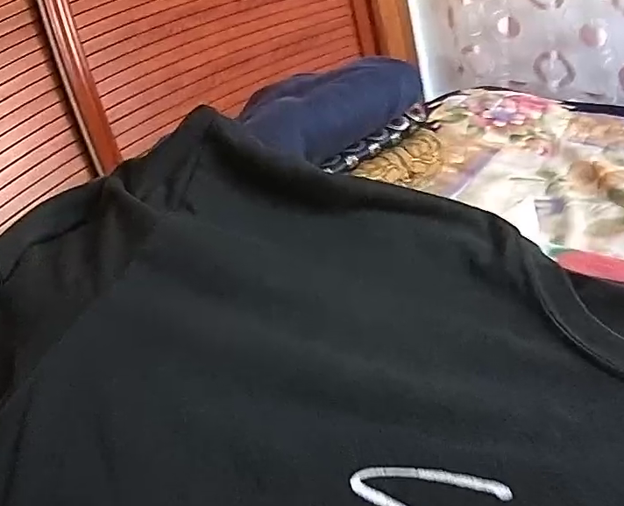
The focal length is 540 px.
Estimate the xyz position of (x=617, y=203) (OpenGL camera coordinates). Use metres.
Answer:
(0.459, 0.098, -0.749)

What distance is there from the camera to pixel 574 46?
5.623 ft

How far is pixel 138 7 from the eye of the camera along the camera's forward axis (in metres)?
0.87

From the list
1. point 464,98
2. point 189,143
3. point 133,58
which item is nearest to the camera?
point 189,143

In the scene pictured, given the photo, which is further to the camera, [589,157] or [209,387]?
[589,157]

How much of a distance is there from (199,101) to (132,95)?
0.458ft

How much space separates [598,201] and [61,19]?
0.90 metres

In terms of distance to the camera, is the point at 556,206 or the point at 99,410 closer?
the point at 99,410

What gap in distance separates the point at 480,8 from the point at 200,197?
1970mm

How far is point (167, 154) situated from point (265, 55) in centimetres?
83.7

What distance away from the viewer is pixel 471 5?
6.346 feet

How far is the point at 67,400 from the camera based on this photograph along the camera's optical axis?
216 millimetres

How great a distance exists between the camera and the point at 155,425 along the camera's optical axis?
19.3cm

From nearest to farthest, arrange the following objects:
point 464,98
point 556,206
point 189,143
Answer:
point 189,143 → point 556,206 → point 464,98

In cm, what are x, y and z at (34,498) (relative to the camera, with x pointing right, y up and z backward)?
(-11.2, -8.4, -17.7)

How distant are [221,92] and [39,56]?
368mm

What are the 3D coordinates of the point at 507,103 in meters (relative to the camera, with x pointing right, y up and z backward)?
(0.422, 0.360, -1.164)

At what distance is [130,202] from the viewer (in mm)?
307

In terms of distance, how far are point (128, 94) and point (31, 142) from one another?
0.18 m

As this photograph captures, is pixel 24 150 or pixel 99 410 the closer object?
pixel 99 410

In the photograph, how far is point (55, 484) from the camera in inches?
7.09

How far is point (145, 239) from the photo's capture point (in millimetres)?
291

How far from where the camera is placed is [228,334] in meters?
0.22
